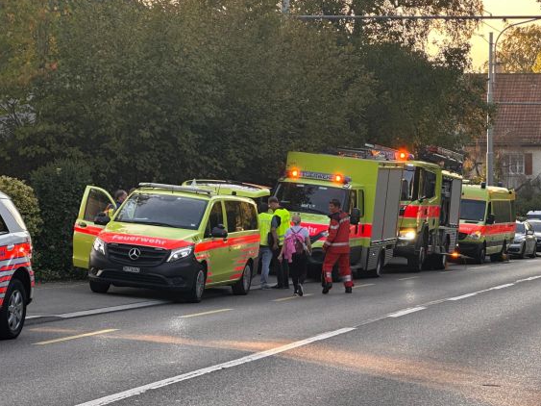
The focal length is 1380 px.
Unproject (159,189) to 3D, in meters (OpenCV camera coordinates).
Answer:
(-1.89, -0.24, 23.74)

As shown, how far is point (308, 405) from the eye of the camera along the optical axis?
424 inches

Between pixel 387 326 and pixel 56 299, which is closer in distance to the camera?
pixel 387 326

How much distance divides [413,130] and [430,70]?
2.14 meters

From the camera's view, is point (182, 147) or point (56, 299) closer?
point (56, 299)

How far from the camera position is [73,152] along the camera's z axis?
2862 centimetres

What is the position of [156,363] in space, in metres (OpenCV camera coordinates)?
(-1.10, 1.54, 13.37)

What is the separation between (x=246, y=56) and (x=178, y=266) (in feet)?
41.4

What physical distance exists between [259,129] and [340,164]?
7.80 ft

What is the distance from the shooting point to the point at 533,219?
208 feet

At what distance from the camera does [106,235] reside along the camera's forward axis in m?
22.3

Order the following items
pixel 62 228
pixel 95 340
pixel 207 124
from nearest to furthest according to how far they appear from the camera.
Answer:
pixel 95 340 < pixel 62 228 < pixel 207 124

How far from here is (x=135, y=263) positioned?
21.8 m

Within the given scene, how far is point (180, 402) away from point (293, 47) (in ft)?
86.3

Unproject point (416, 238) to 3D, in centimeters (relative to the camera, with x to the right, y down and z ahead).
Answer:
(382, 92, 3606)

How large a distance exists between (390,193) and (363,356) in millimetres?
18851

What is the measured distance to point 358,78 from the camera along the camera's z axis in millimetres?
40445

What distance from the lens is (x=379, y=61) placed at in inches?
1792

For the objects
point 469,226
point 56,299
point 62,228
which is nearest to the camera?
point 56,299

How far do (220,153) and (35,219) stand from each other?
333 inches

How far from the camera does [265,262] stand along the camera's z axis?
26616mm

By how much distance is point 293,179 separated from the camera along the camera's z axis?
31.1m
